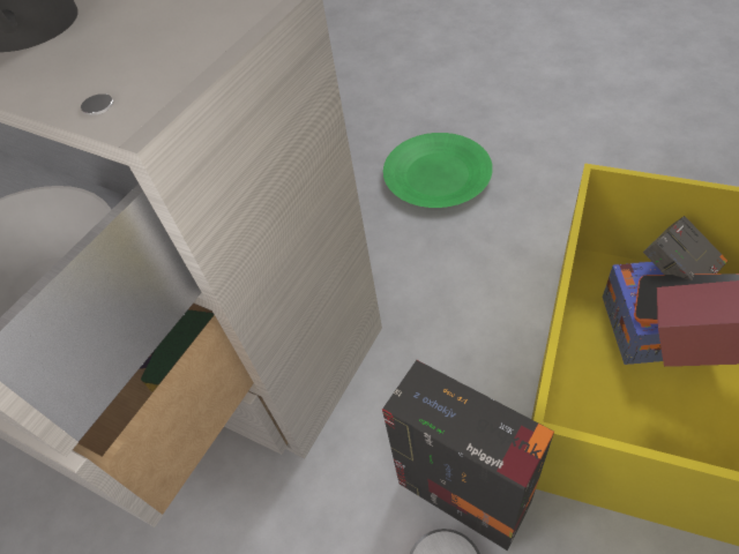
Q1. Straight-line distance, the bowl at 1,255 to the box at 465,451, in centimetres?
A1. Around 44.6 cm.

Q2. Give me the difference in range between the plate at 438,170 and the point at 685,264, the first being farther. I need it in centimetres.
A2. Around 32.4 cm.

Q3. Estimate depth: the bowl at 1,255. I need it in centimetres.
A3. Around 54.6 cm.

Q4. The point at 59,543 vs the box at 465,451: how much deeper into the scene is the first, in centimetres?
A4. Around 21.6 cm.

Q5. What distance separates the point at 323,30 from the camera, in centimetres?
A5. Around 50.9 cm.

